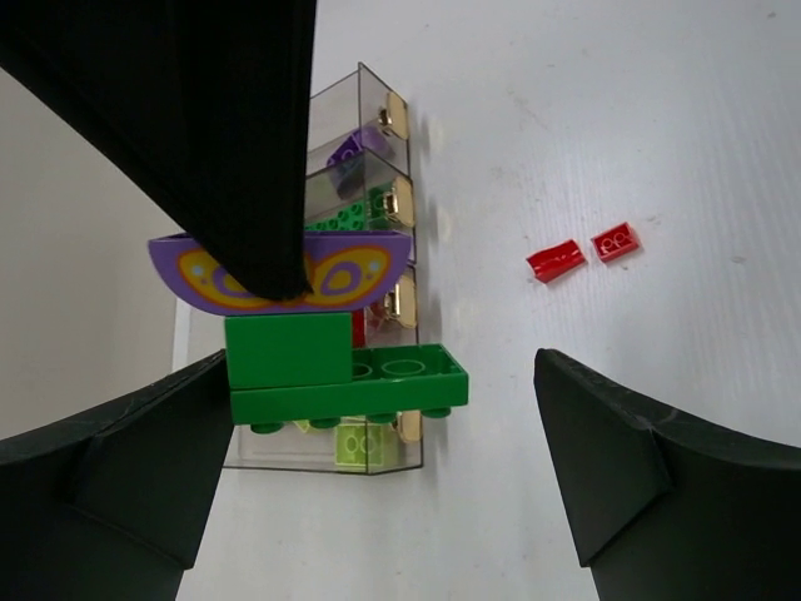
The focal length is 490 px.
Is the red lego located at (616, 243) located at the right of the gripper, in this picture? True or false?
true

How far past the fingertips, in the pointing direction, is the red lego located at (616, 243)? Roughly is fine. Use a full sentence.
In the gripper's forward direction, the gap from the tips to the red lego located at (616, 243) measures 6 inches.

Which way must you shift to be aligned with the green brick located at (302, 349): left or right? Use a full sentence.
Compared with the jaws, the green brick located at (302, 349) is off to the left.

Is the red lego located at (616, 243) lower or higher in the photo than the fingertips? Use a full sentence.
The red lego located at (616, 243) is higher in the photo.

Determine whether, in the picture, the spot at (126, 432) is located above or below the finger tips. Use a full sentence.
The spot at (126, 432) appears below the finger tips in the picture.

